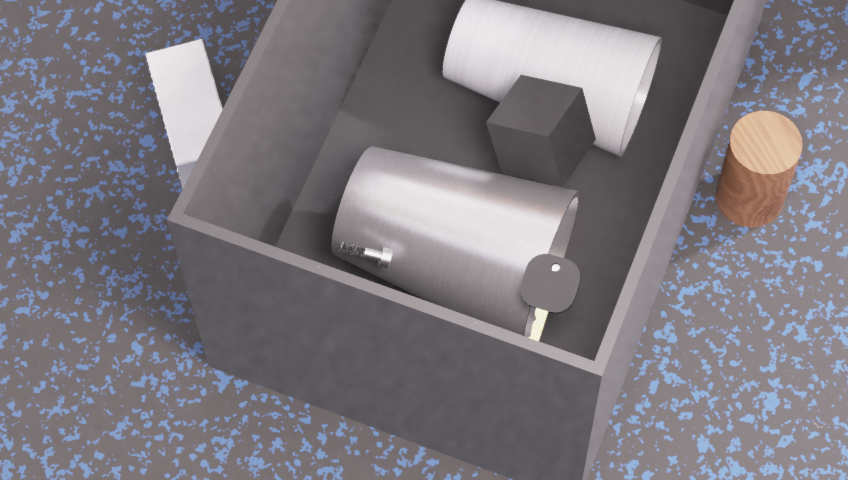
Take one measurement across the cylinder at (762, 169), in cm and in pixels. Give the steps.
True size: about 3.5 cm
Endpoints: (724, 159), (791, 178)
Size in the image = sqrt((791 - 724)^2 + (178 - 159)^2) = 70 px
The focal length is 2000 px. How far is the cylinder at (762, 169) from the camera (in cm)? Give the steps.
Depth = focal length * true size / size in the image = 2000 * 3.5 / 70 = 100.0 cm
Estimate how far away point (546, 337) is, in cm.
102.2
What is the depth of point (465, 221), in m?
0.96
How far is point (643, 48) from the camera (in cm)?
102.2
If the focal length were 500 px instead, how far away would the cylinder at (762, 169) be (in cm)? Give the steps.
Depth = focal length * true size / size in the image = 500 * 3.5 / 70 = 25.0 cm
